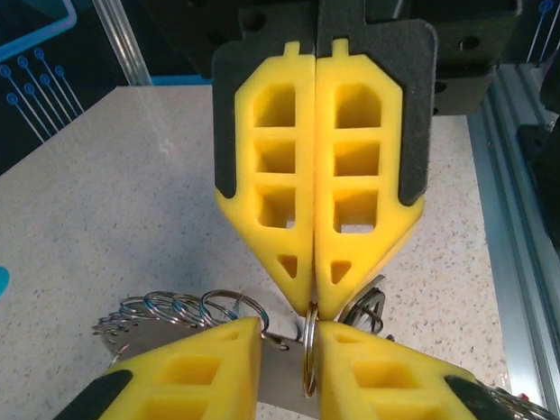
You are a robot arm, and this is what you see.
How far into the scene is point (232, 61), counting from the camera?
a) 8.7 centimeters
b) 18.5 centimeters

a

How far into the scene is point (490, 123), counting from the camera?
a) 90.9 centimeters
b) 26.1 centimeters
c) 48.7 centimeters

c

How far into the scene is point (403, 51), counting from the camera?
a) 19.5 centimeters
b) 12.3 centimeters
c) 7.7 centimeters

c

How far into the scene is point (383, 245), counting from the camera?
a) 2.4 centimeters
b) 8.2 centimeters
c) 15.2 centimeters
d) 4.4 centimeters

b

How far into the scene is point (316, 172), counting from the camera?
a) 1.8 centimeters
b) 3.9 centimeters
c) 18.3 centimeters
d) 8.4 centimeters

d

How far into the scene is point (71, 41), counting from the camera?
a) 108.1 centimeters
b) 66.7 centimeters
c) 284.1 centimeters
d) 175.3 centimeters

b

